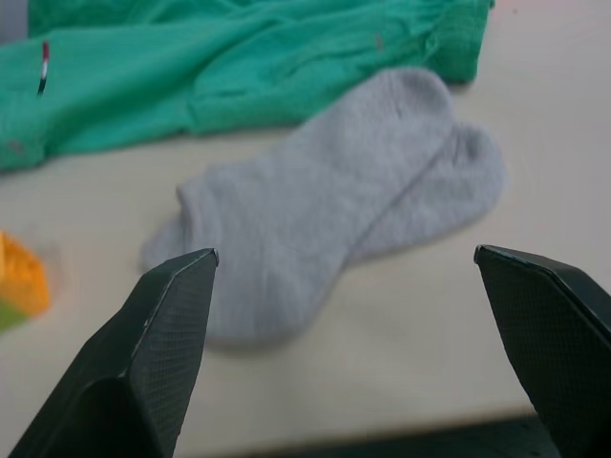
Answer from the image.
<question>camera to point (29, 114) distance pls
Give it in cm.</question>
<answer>That's 26.2 cm.</answer>
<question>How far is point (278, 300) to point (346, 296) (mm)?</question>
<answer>Around 30 mm.</answer>
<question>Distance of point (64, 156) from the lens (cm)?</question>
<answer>Roughly 27.4 cm.</answer>
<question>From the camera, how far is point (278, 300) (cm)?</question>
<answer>Somewhere near 16.4 cm.</answer>
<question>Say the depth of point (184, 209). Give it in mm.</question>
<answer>The camera is 214 mm from point (184, 209).</answer>
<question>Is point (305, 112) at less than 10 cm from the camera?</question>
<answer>nope</answer>
